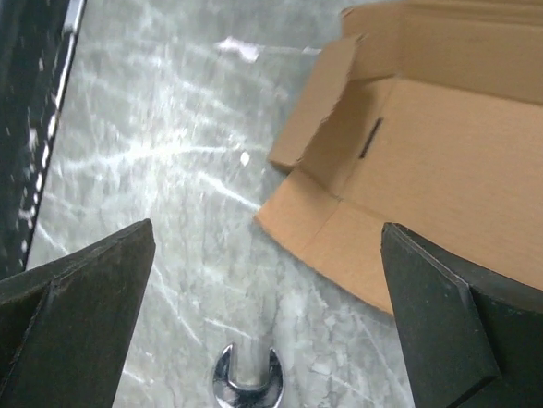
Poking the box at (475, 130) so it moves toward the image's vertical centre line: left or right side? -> Right.
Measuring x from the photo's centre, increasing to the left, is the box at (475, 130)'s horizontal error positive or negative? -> Negative.
